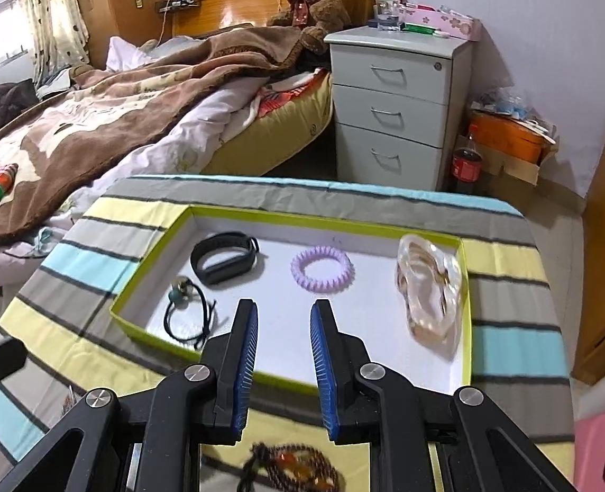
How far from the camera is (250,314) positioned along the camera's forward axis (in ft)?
0.35

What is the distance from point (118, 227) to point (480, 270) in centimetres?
42.0

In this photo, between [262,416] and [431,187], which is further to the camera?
[431,187]

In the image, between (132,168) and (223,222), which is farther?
(132,168)

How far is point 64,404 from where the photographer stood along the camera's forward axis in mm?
201

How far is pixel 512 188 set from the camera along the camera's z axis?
0.98 meters

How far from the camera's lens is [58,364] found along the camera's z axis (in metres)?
0.23

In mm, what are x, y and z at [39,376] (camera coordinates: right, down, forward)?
(-248, 131, 218)

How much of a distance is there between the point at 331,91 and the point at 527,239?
0.88 metres

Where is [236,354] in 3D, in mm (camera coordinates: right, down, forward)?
(-18, 31, 87)

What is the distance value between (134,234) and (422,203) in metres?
0.34

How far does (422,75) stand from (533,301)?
0.75 metres

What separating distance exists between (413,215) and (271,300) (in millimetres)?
182

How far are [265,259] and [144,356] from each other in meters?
0.14

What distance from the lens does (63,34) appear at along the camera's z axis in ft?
5.35

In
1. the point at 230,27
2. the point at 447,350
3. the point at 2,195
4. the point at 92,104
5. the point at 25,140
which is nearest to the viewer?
the point at 447,350

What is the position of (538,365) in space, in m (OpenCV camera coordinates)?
(0.196, 0.100, 0.203)

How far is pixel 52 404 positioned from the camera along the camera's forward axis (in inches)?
7.83

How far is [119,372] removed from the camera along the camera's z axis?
9.06 inches

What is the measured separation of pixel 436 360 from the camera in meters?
0.23

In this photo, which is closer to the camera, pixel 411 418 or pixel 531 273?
pixel 411 418

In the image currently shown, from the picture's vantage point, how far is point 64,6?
58.19 inches

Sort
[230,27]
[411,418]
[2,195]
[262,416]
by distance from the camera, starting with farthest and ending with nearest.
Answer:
1. [230,27]
2. [2,195]
3. [262,416]
4. [411,418]
